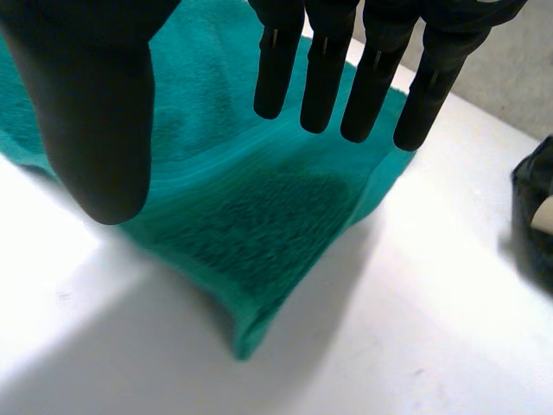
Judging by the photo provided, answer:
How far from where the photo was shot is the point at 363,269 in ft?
0.571

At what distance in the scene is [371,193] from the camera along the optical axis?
226mm

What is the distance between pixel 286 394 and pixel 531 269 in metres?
0.207

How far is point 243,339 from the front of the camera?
12.8 cm

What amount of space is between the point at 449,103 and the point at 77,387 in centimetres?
57.7

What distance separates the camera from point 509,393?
0.148 meters

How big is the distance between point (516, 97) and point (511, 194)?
12.91 inches

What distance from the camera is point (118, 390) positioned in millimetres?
108

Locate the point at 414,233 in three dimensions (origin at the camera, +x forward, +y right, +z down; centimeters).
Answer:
(21.3, 8.8, 1.8)

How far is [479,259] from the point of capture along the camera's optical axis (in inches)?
8.54

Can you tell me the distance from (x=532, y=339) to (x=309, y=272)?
128 mm

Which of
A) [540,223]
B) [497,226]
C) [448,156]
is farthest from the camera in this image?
[448,156]

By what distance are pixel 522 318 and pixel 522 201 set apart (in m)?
0.155

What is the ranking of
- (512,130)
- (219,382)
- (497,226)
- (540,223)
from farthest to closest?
(512,130) > (497,226) > (540,223) > (219,382)

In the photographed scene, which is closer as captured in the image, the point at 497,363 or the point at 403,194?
the point at 497,363

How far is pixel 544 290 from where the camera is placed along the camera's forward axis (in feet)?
0.710

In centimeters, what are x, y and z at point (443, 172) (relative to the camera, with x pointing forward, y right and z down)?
(30.2, 15.2, -2.9)

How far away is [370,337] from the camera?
145 mm

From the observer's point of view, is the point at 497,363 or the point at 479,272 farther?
the point at 479,272

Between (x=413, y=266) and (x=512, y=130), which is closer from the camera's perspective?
(x=413, y=266)

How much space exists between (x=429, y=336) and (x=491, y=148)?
1.147 ft

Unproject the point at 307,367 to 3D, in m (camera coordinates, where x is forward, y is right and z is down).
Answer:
(0.127, 0.013, 0.061)

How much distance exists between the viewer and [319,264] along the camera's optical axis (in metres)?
0.167
